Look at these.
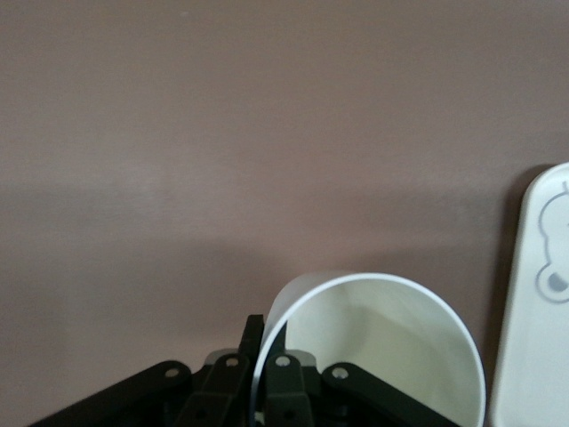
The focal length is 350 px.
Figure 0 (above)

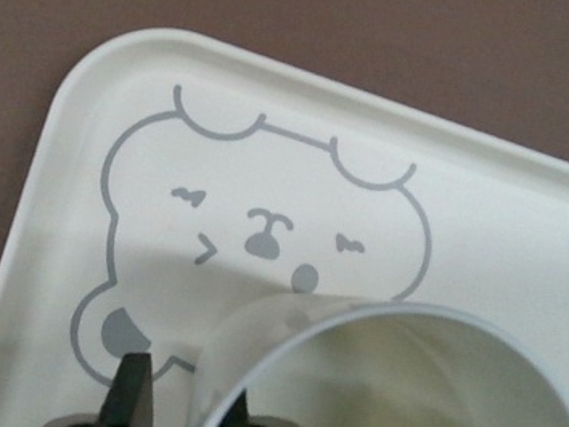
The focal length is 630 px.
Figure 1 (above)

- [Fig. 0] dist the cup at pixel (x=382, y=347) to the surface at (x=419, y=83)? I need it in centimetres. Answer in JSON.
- {"value_cm": 18.9}
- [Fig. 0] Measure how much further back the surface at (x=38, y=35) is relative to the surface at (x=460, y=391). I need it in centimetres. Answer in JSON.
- {"value_cm": 12.2}
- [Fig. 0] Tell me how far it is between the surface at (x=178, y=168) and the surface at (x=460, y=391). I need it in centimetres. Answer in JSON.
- {"value_cm": 23.0}
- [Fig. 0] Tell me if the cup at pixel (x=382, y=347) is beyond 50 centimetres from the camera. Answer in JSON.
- {"value": false}
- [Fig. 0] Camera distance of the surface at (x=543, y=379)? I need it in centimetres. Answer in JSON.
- {"value_cm": 25.7}
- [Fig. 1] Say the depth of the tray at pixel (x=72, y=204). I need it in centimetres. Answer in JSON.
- {"value_cm": 17.5}
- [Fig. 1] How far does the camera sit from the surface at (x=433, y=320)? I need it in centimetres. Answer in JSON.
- {"value_cm": 16.5}
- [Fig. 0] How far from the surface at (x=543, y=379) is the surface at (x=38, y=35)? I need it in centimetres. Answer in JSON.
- {"value_cm": 46.9}
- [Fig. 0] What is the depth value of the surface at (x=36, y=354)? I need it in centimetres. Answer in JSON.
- {"value_cm": 28.3}
